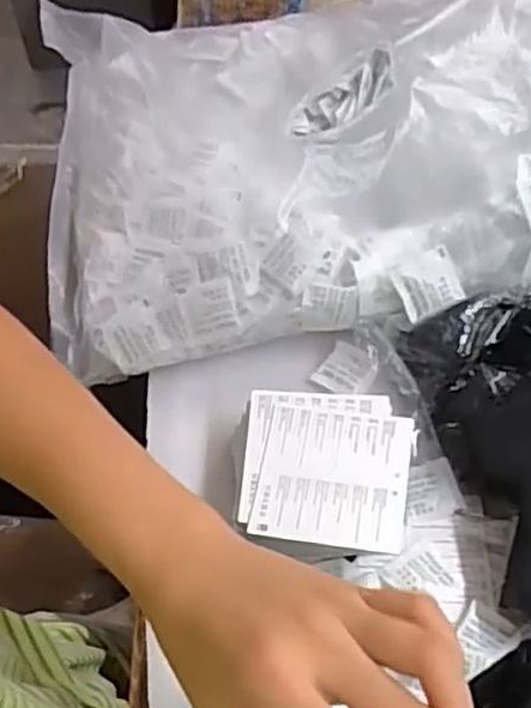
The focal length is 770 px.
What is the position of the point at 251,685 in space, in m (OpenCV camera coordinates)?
(-0.004, 0.105, 0.232)

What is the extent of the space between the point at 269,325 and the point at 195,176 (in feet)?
0.40

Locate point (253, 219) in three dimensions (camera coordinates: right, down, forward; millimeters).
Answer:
(-9, -89, 560)

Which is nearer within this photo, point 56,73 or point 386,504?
point 386,504

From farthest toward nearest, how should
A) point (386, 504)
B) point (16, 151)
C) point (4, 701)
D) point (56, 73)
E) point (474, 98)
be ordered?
point (56, 73) > point (16, 151) > point (474, 98) > point (386, 504) > point (4, 701)

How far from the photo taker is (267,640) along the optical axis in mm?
239

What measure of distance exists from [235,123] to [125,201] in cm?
10.6

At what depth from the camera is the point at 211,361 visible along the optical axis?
578mm

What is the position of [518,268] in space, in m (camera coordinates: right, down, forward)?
(0.176, -0.056, 0.566)

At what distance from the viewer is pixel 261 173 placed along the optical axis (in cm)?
58.2

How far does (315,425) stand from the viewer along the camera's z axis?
1.640 ft

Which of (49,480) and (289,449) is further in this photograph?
(289,449)

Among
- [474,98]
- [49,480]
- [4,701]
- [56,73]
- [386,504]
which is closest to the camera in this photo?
[4,701]

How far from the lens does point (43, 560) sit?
68.2 cm

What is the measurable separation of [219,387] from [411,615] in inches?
13.32

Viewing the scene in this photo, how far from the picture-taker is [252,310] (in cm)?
55.4

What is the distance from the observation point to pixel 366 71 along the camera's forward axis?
0.69 m

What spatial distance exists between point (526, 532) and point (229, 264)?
265mm

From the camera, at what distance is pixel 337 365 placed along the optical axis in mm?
577

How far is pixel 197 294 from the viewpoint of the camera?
0.56m

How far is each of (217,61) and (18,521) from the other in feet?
1.41

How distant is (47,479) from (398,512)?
21.6 centimetres

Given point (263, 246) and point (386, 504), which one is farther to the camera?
point (263, 246)
